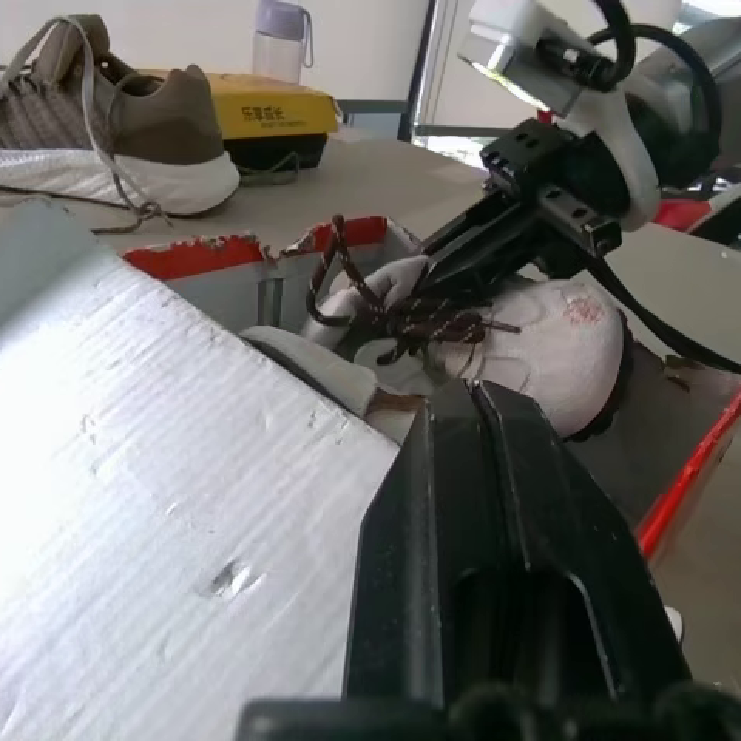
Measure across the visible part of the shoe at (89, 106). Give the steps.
Real size ≈ 12.7 cm
Endpoints: (69, 195), (107, 33)
Apparent size = sqrt((107 - 69)^2 + (195 - 33)^2) = 166 px
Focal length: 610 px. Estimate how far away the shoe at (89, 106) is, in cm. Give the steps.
Depth = focal length * real size / apparent size = 610 * 12.7 / 166 = 46.7 cm
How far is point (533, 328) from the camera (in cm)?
23.9
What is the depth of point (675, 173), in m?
0.265
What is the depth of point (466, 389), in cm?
9.4
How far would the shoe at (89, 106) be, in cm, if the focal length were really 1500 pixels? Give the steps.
Depth = focal length * real size / apparent size = 1500 * 12.7 / 166 = 114.8 cm
